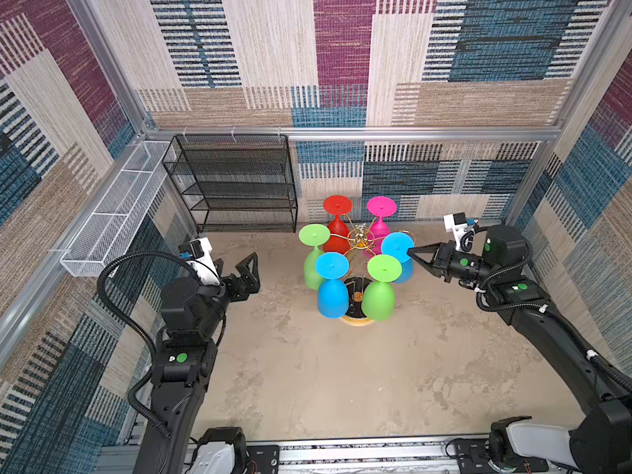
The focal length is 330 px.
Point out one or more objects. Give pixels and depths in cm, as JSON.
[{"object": "black mesh shelf rack", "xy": [238, 183], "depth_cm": 112.4}, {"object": "gold wine glass rack", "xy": [356, 286], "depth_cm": 94.3}]
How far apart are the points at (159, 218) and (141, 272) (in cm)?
19.2
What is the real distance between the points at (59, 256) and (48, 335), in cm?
15.8
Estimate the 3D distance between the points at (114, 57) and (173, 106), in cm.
15.7
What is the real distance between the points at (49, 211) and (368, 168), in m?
0.825
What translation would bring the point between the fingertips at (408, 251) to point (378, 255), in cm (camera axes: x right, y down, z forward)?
-6.8, 0.8, -0.1
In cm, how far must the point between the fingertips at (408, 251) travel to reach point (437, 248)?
6.9
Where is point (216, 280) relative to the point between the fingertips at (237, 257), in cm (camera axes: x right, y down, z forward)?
-1.1, 4.3, -9.2
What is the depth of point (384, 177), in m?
1.120
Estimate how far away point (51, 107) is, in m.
0.654
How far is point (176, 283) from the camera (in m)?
0.523
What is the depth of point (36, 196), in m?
0.618
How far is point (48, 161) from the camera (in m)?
0.645
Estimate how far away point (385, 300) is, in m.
0.772
